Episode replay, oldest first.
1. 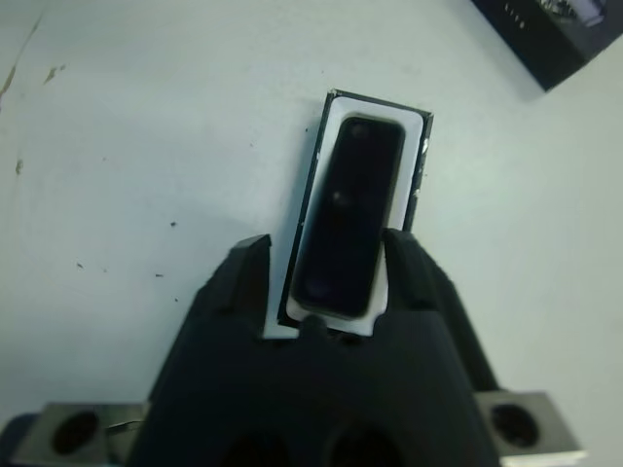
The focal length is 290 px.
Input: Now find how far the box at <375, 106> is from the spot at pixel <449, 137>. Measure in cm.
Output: 4.8 centimeters
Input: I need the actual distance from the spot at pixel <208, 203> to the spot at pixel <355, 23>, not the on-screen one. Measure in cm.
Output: 11.9 centimeters
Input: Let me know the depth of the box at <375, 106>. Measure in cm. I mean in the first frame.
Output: 12.7 centimeters
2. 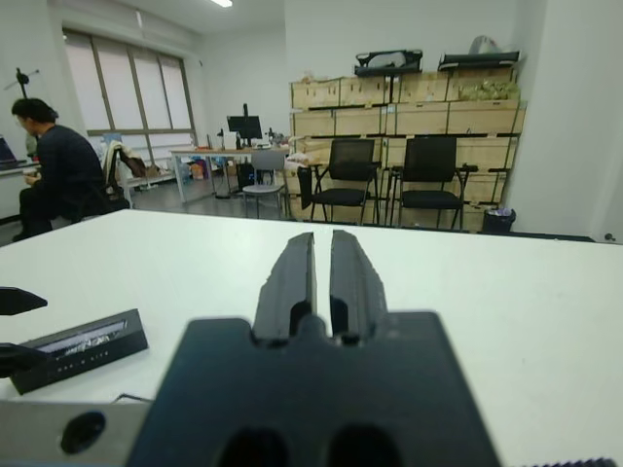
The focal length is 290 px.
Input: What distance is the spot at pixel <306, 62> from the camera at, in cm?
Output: 331.1 centimeters
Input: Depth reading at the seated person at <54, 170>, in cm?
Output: 177.1 centimeters
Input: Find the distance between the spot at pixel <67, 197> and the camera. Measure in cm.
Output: 185.2 centimeters
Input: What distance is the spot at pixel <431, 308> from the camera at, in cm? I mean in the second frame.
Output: 39.4 centimeters
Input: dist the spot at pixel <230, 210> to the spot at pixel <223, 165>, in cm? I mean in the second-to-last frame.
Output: 2.2 centimeters
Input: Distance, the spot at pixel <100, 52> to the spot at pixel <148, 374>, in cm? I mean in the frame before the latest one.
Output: 16.0 centimeters
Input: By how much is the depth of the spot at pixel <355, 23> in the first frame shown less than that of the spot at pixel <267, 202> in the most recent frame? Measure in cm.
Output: 323.4 centimeters
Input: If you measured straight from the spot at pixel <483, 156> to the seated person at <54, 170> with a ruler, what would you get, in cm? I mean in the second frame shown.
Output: 333.6 centimeters
